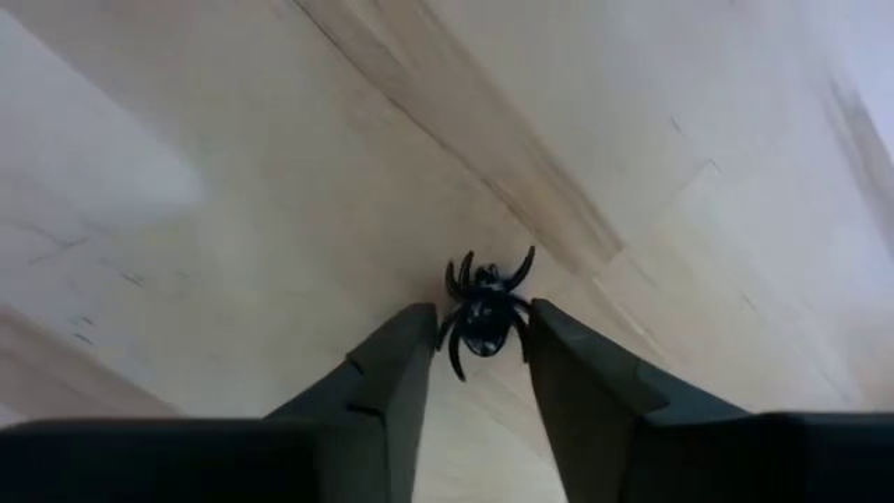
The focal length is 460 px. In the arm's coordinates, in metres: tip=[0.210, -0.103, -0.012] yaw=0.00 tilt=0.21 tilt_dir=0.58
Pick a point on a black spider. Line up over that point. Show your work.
Black spider: pixel (484, 315)
Spot straight below the gripper: (488, 326)
Error right in the picture ≈ -0.002 m
Error up in the picture ≈ 0.004 m
Picture right, in the arm's axes = (cos(yaw), sin(yaw)) = (cos(0.00), sin(0.00)) = (1.000, 0.000)
Picture up, in the arm's axes = (-sin(yaw), cos(yaw)) = (0.000, 1.000)
Move = error right * picture right + error up * picture up = -0.002 * (1.000, 0.000) + 0.004 * (0.000, 1.000) = (-0.002, 0.004) m
Goal = tip + move = (0.210, -0.103) + (-0.002, 0.004) = (0.208, -0.099) m
Length of the move = sqrt((-0.002)^2 + 0.004^2) = 0.004 m
Lined up to begin with (within 0.02 m)? 0.004 < 0.02, so yes
